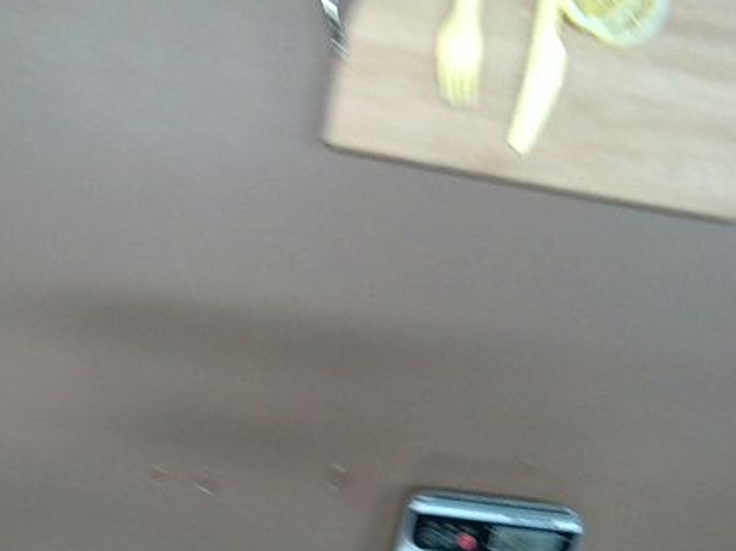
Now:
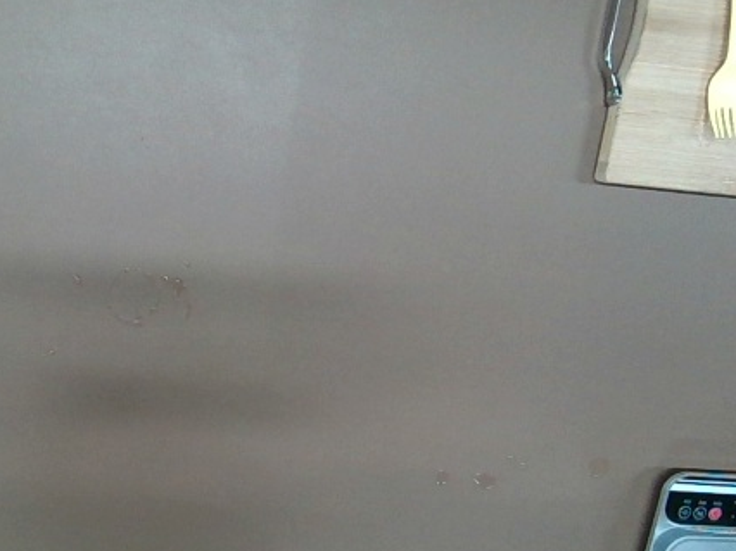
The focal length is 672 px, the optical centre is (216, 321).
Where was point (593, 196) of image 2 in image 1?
[325, 162]
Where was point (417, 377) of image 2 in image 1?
[120, 356]
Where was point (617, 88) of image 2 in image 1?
[339, 38]
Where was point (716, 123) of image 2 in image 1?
[450, 87]
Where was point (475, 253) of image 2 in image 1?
[184, 216]
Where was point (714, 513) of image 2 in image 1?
[462, 540]
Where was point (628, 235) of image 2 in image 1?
[362, 210]
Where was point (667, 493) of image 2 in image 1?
[411, 513]
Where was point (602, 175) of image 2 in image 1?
[327, 137]
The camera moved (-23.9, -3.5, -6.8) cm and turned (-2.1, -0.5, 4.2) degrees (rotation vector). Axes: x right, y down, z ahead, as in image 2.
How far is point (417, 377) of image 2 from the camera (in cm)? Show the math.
In image 1: (120, 356)
Lens distortion: small
With the camera's turn undone = (120, 356) rotated by (2.1, 0.5, -4.2) degrees = (128, 338)
Disparity in x = 128 - 417 = -289 px
Pixels from centre = 128 - 216 = -88 px
Depth = (focal length * move right - pixels from centre * move ahead) / disparity = (672 * (-23.9) - (-88) * (-6.8)) / (-289) = (-16060.8 - 598.4) / (-289) = -16659.2 / (-289) = 57.6 cm
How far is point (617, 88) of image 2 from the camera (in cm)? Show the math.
In image 1: (339, 38)
Lens distortion: small
With the camera's turn undone = (339, 38) rotated by (2.1, 0.5, -4.2) degrees = (325, -1)
Disparity in x = 325 - 617 = -292 px
Pixels from centre = 325 - 216 = 109 px
Depth = (focal length * move right - pixels from centre * move ahead) / disparity = (672 * (-23.9) - 109 * (-6.8)) / (-292) = (-16060.8 - (-741.2)) / (-292) = -15319.6 / (-292) = 52.5 cm
